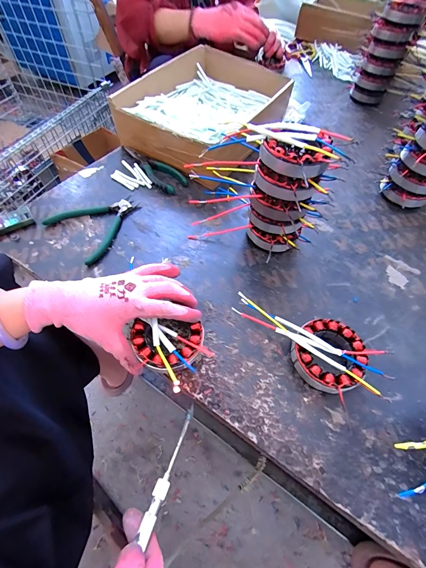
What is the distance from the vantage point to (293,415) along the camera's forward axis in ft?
1.044

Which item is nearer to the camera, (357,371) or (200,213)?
(357,371)

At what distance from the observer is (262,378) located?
33.9 centimetres

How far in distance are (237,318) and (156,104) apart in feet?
1.478

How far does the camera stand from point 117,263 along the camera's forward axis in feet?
1.377

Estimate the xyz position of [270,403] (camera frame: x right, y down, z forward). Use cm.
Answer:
(6.7, 14.1, 32.4)

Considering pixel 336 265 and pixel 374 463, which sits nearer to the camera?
pixel 374 463

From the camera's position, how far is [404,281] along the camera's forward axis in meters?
0.432

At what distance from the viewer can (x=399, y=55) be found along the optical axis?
2.119ft

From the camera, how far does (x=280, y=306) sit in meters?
0.393

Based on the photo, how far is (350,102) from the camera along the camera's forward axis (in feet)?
2.452

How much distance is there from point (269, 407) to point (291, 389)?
0.119 feet

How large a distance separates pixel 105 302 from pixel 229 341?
16.4cm

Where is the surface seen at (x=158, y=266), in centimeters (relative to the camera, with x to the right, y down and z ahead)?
(-7.1, -2.3, 36.0)

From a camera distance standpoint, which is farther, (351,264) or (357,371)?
(351,264)

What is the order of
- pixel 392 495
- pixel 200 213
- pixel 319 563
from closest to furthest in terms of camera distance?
pixel 392 495 < pixel 200 213 < pixel 319 563

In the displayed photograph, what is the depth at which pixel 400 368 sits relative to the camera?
35.7 centimetres

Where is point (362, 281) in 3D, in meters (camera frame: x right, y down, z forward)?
(0.233, -0.003, 0.428)

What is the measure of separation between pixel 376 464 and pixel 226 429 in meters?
0.416

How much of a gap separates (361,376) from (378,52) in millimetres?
783

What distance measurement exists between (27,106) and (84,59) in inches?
20.18

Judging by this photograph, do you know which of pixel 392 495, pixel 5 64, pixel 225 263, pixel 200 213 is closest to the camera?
pixel 392 495

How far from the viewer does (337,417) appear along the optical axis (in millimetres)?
318
